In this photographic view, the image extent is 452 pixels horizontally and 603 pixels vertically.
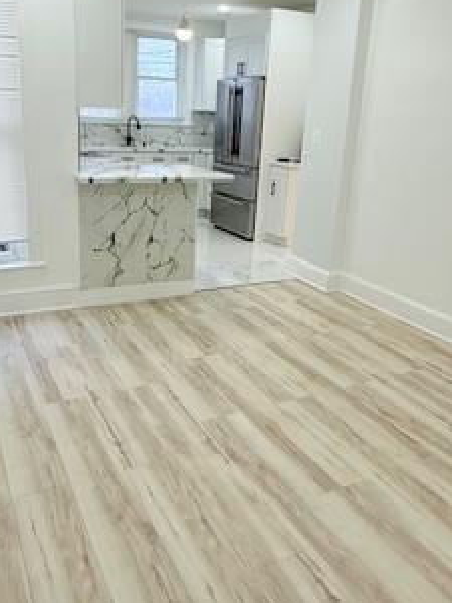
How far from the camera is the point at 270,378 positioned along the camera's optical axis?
292cm

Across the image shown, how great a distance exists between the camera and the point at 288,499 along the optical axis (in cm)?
204

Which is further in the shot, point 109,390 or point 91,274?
point 91,274

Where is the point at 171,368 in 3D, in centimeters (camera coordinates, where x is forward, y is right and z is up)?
(293, -32, -36)

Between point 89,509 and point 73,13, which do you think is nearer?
point 89,509

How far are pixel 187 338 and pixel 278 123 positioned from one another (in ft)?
10.2

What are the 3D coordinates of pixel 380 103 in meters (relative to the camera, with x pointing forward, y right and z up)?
(3.79, 1.12, 1.48)

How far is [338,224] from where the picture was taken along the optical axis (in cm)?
423

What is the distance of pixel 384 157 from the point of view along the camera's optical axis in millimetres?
3826

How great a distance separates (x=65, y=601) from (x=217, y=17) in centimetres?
681

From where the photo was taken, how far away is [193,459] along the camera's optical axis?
221cm

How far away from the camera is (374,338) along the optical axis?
3544 millimetres

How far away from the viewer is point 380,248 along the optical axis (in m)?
3.98

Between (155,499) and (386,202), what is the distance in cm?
280

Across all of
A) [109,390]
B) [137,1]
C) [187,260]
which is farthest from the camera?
[137,1]

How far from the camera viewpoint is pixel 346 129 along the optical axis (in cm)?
398

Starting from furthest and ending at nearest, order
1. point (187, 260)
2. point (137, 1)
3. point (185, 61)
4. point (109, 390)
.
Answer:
1. point (185, 61)
2. point (137, 1)
3. point (187, 260)
4. point (109, 390)

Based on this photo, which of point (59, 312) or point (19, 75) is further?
point (59, 312)

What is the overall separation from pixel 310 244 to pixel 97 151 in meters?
2.95

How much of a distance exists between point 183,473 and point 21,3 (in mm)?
2833

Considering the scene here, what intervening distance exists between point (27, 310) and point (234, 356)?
59.9 inches

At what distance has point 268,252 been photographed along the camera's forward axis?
217 inches

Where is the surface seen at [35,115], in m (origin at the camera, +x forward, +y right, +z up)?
(3.14, -1.24, 1.21)
